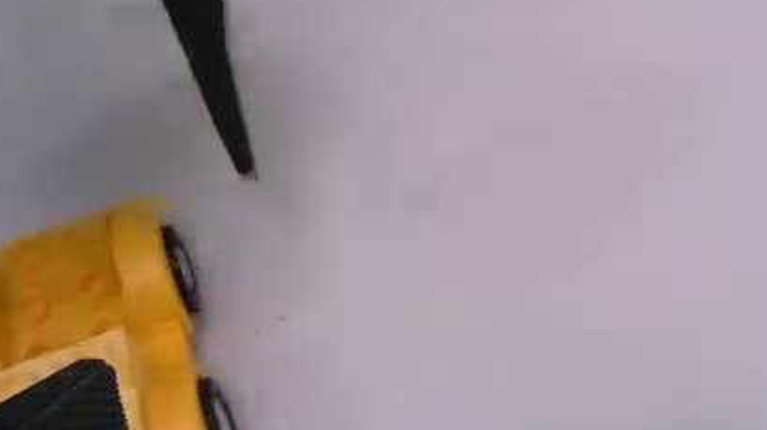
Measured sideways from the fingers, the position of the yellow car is 9.6 cm left.
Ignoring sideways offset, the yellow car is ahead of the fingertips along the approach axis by 8.2 cm.
